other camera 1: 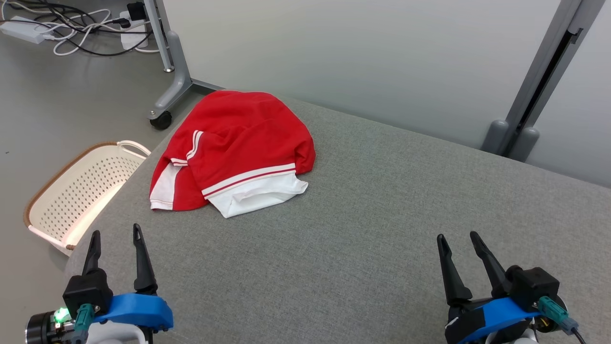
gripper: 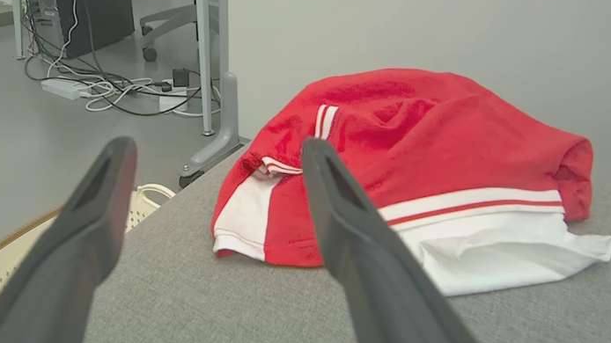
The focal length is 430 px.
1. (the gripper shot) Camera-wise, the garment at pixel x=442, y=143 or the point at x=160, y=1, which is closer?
garment at pixel x=442, y=143
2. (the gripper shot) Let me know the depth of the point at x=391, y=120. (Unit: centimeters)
35.1
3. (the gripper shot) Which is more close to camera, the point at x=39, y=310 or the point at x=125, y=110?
point at x=39, y=310
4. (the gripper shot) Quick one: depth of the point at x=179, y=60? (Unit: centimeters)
177.7
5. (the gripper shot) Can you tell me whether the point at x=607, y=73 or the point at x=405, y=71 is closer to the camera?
point at x=405, y=71
